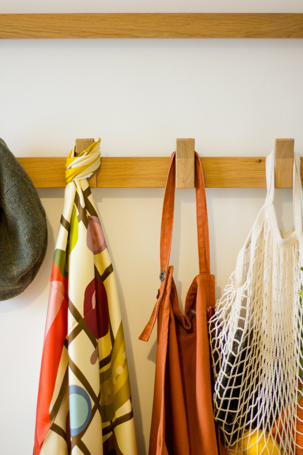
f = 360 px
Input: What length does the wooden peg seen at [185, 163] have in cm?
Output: 9.9
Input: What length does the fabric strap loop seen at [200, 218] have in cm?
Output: 25.7
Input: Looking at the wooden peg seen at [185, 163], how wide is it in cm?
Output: 3.7
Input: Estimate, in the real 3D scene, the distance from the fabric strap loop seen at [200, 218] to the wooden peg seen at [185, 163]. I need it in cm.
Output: 11.8
